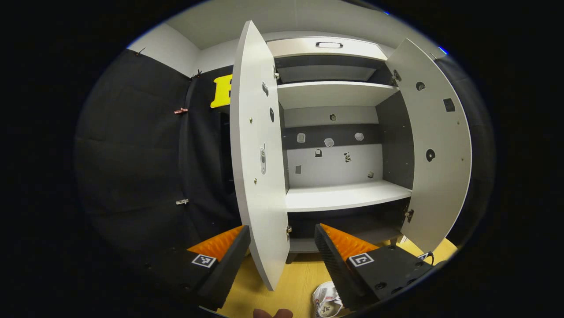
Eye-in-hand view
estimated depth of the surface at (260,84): 252 mm
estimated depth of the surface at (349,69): 492 mm
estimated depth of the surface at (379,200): 361 mm
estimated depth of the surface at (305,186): 677 mm
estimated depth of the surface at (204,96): 878 mm
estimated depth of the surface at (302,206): 420 mm
